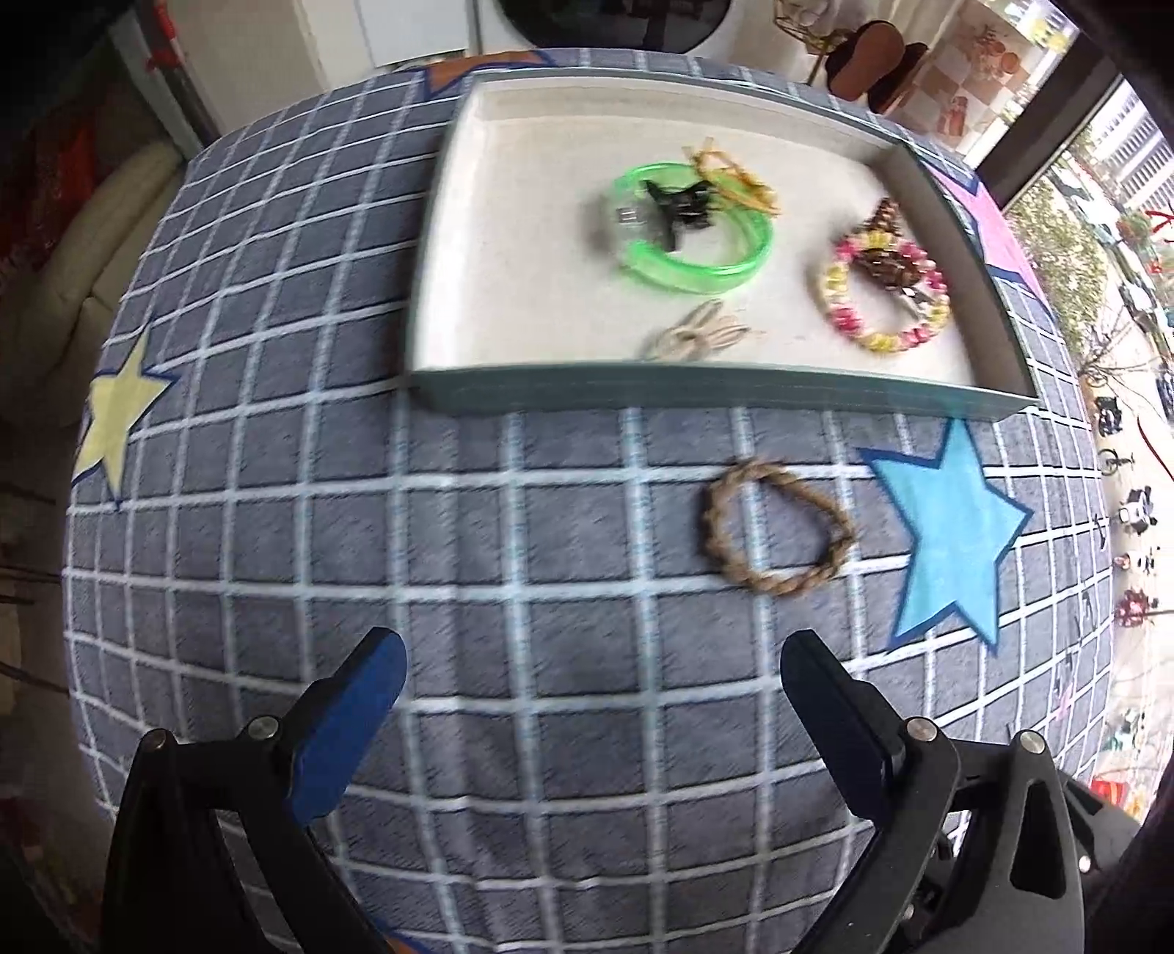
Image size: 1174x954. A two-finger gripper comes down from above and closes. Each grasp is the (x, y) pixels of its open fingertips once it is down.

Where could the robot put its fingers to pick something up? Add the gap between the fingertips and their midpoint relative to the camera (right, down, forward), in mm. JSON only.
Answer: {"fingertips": [[599, 219], [776, 227]], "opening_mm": 90, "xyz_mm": [48, -133, 180]}

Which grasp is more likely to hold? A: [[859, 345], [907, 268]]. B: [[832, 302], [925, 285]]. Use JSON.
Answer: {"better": "A", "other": "slips"}

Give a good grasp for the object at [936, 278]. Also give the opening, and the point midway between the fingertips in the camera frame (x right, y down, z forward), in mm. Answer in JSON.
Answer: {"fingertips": [[824, 233], [943, 348]], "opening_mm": 87, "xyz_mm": [153, -111, 180]}

